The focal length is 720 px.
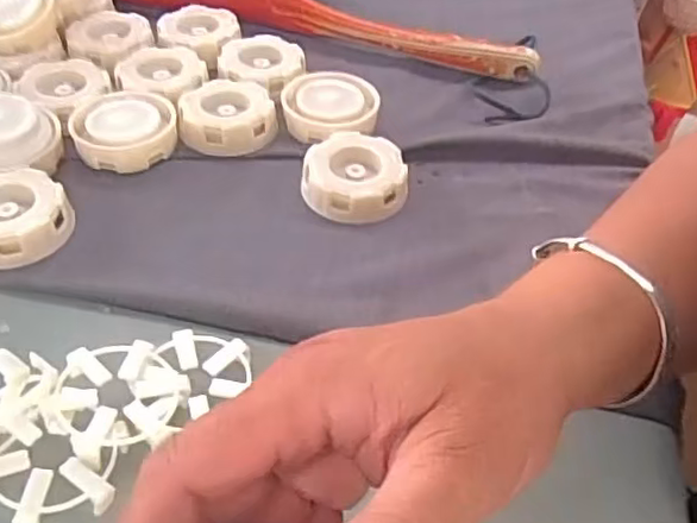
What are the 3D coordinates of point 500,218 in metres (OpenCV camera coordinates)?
(0.090, -0.026, 0.427)

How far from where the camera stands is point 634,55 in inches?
22.41

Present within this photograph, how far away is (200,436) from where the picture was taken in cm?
18.9

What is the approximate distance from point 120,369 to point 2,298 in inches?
3.56

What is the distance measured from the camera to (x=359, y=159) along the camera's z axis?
0.436 meters

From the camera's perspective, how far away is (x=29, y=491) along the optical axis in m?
0.278

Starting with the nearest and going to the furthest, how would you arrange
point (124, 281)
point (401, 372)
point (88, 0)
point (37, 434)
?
point (401, 372), point (37, 434), point (124, 281), point (88, 0)

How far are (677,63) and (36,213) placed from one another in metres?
1.077

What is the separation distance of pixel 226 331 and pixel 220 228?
0.230 feet

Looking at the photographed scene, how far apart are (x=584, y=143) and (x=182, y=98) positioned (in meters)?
0.264

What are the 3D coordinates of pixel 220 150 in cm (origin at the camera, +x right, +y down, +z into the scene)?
(-8.0, -6.9, 44.6)

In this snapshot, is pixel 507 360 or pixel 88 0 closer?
pixel 507 360

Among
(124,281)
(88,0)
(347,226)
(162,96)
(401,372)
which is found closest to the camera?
(401,372)

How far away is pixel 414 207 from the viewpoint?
0.430 meters

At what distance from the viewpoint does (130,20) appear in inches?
20.47

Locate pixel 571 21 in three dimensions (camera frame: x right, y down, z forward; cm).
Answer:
(18.9, -20.3, 60.7)

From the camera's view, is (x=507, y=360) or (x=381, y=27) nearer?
(x=507, y=360)

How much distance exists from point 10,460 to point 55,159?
206 millimetres

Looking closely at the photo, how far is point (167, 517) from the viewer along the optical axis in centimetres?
18.4

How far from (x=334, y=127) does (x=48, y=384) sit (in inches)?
9.21

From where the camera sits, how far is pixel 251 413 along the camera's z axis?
19.1 centimetres

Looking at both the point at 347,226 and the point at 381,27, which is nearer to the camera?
the point at 347,226

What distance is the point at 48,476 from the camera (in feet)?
0.932
